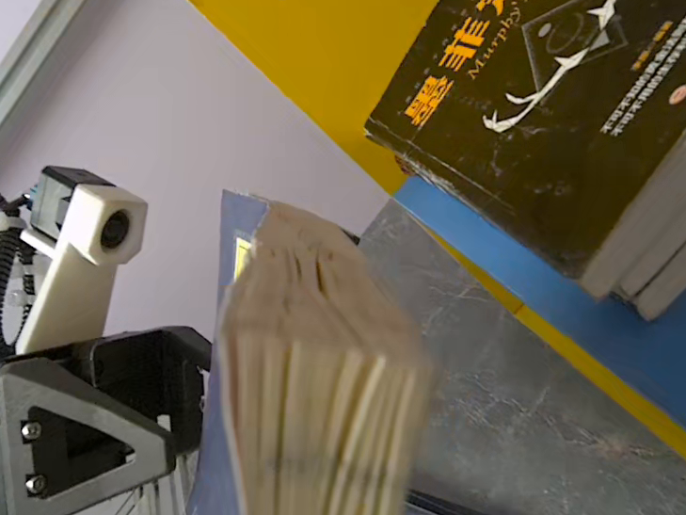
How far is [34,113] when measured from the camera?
0.638 m

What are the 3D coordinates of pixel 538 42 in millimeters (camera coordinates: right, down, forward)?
(82, -85, 289)

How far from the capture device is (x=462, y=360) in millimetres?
500

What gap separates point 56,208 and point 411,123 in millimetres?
183

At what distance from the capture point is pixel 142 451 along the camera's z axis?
0.789 ft

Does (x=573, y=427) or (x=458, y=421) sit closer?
(x=573, y=427)

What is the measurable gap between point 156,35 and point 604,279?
0.572 meters

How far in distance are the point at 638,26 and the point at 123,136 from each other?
1.810 feet

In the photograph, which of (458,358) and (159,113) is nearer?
(458,358)

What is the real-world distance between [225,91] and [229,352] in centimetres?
65.4

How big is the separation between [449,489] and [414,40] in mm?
274

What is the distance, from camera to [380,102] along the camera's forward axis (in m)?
0.383

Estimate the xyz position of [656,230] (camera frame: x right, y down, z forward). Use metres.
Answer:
(0.096, -0.007, 0.208)

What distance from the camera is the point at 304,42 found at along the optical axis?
1.195ft

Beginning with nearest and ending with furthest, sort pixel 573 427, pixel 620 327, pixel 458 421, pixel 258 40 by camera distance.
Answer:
pixel 620 327 < pixel 258 40 < pixel 573 427 < pixel 458 421

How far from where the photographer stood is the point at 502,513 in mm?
394

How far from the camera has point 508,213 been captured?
9.77 inches

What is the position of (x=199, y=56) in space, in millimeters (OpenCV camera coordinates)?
(-154, -197, 678)

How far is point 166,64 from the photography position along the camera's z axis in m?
0.668

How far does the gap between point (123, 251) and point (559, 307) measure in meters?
0.201

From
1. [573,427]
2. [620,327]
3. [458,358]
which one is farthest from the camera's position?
[458,358]

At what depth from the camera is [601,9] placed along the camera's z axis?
265mm

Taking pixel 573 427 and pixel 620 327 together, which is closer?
pixel 620 327
